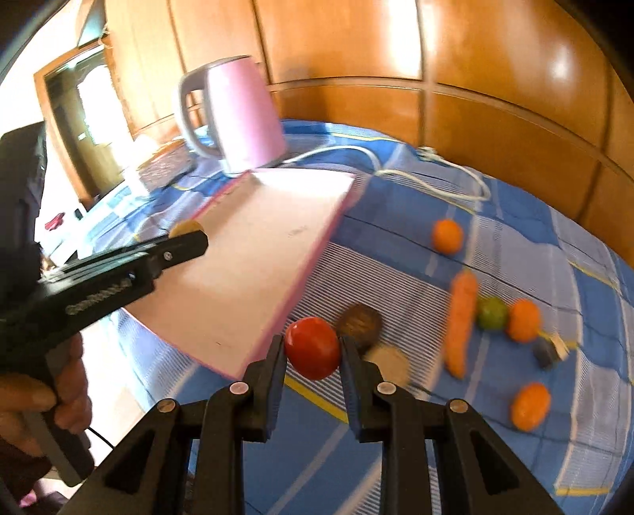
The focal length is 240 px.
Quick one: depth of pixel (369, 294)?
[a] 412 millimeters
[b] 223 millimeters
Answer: [b]
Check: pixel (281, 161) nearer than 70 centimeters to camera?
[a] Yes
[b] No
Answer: [a]
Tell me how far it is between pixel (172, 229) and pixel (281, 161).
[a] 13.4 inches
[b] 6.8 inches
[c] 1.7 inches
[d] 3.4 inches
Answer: [a]
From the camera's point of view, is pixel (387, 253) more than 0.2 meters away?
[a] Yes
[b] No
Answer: [a]
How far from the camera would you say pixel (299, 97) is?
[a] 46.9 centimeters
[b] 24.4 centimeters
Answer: [a]
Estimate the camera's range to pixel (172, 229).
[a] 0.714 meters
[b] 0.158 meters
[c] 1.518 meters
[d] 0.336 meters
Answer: [b]
